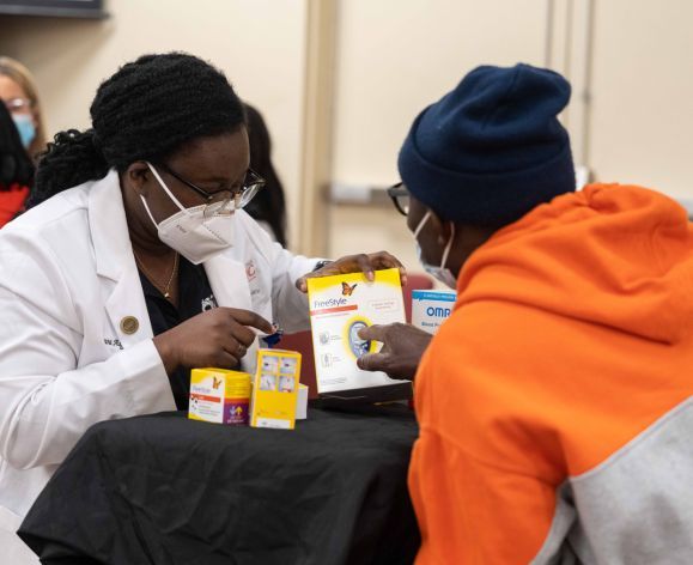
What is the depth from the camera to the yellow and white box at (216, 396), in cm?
164.8
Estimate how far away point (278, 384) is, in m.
1.626
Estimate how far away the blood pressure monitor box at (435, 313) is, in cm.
194.7
